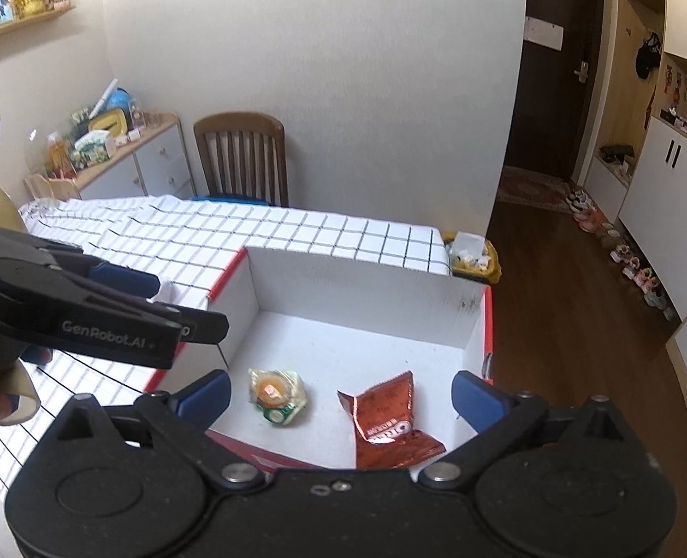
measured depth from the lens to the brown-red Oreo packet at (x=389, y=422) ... 298 mm
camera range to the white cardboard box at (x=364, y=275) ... 379 mm
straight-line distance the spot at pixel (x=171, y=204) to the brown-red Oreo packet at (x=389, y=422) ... 661 mm
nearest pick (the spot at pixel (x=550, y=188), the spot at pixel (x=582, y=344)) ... the spot at pixel (x=582, y=344)
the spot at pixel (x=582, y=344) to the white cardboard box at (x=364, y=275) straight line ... 1450 mm
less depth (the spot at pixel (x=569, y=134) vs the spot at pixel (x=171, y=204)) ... the spot at pixel (x=171, y=204)
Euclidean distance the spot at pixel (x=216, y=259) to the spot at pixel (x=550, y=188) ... 2771 mm
